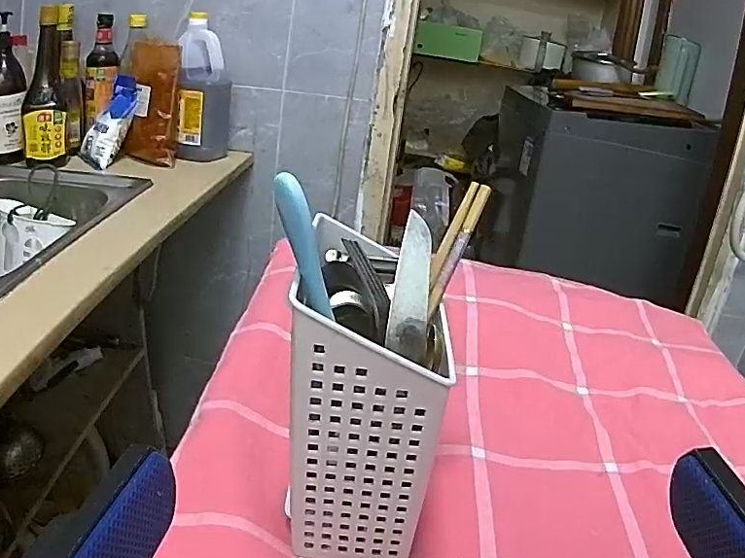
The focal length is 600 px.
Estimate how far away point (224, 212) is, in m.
1.09
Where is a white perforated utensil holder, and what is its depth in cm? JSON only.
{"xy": [365, 410], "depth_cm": 26.9}
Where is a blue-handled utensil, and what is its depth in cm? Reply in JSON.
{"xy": [289, 195], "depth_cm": 24.3}
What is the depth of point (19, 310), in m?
0.47
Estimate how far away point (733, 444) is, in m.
0.47
